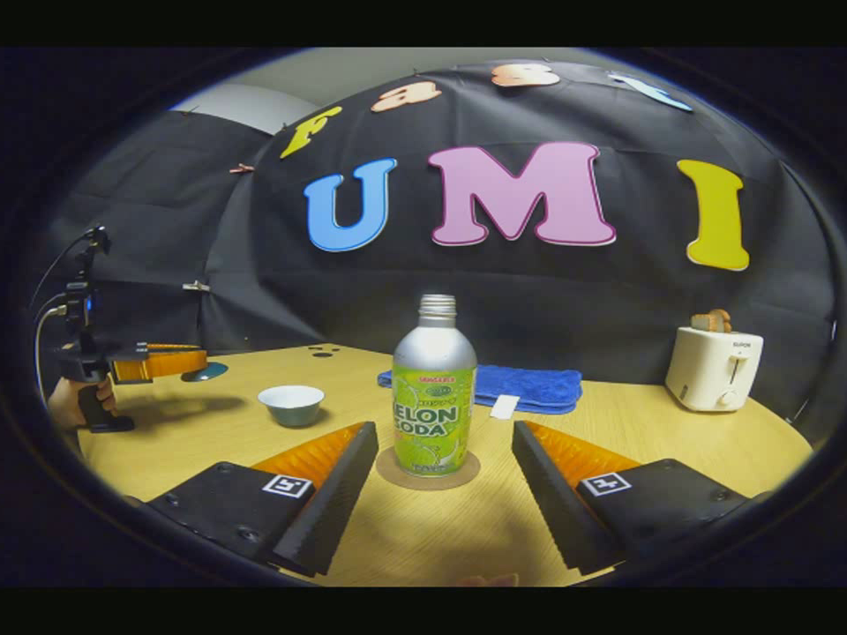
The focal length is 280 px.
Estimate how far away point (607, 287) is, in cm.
44.3
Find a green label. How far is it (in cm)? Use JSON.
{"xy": [431, 393], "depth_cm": 20.1}
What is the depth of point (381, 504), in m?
0.169
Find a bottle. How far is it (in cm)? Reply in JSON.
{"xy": [436, 358], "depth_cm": 19.9}
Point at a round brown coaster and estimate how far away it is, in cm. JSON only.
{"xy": [428, 483], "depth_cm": 20.2}
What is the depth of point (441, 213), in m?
0.535
